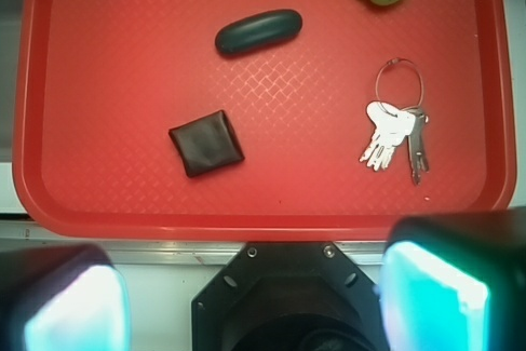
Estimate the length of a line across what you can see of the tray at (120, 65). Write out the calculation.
Physical size ≈ 41.4 cm
Edges: (19, 63), (508, 63)
Size in the image = 508 - 19 = 489 px
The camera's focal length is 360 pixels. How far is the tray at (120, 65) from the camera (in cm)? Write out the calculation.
Depth = focal length * physical size / size in the image = 360 * 41.4 / 489 = 30.5 cm
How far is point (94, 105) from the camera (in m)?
0.300
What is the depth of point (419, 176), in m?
0.295
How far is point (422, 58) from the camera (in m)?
0.305
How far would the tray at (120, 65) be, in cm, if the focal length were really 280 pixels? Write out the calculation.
Depth = focal length * physical size / size in the image = 280 * 41.4 / 489 = 23.7 cm
